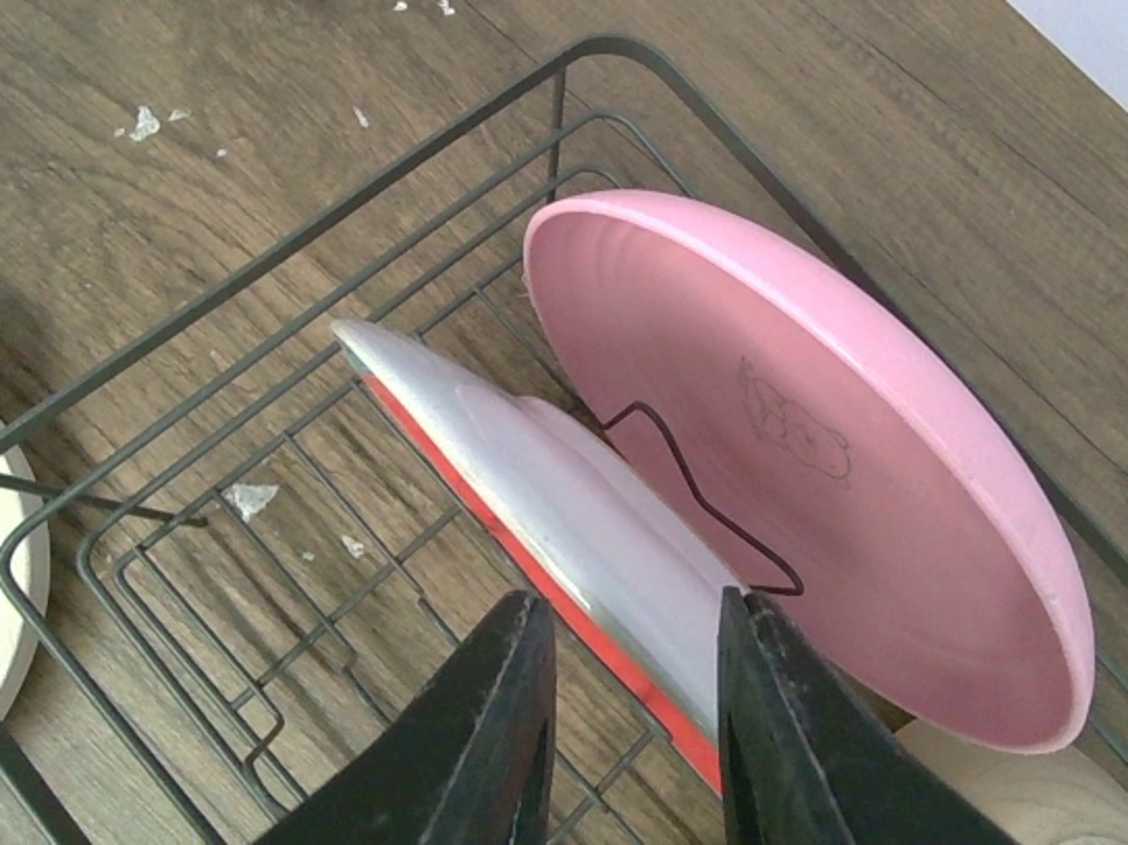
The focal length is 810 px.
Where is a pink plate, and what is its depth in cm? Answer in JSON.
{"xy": [821, 424], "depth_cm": 23.2}
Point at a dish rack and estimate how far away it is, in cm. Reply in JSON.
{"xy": [271, 625], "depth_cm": 29.8}
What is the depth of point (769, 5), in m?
0.410
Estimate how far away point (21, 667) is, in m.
0.275
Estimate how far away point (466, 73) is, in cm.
36.8
